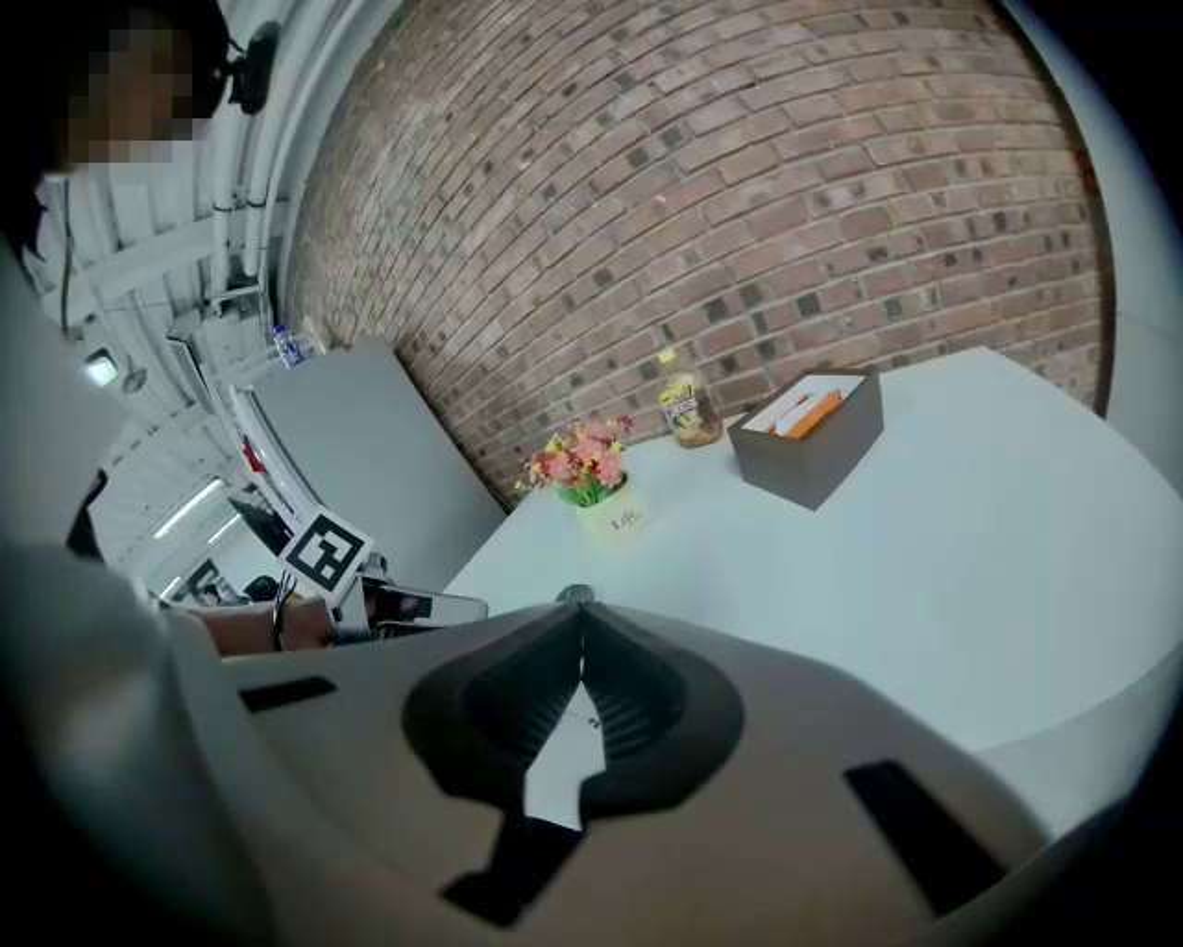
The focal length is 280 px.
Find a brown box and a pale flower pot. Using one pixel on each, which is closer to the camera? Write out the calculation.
Brown box: pixel (803, 472), depth ≈ 26.7 cm
Pale flower pot: pixel (618, 518), depth ≈ 41.9 cm
Compare the depths: 26.7 < 41.9
Answer: brown box
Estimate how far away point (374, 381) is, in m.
0.802
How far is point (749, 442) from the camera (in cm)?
33.2
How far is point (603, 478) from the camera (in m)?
0.364
